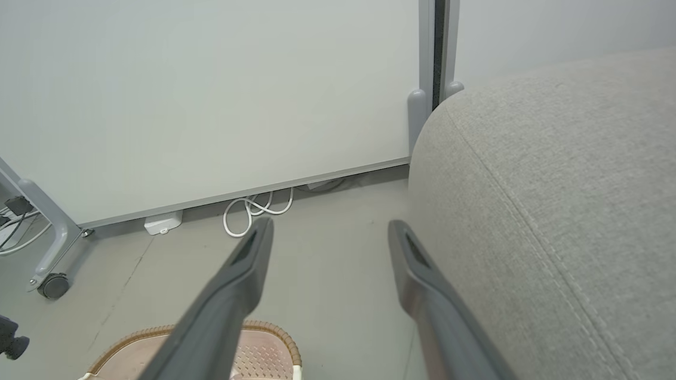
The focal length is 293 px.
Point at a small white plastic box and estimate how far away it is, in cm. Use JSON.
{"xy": [162, 223], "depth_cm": 81.2}
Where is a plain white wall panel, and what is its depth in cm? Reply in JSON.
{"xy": [193, 89], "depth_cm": 58.3}
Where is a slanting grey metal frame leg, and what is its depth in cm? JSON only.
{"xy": [43, 209], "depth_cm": 72.5}
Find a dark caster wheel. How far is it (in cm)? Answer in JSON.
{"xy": [52, 285], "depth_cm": 68.8}
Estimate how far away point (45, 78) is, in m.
0.540
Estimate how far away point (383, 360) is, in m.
0.465
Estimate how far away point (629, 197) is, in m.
0.166
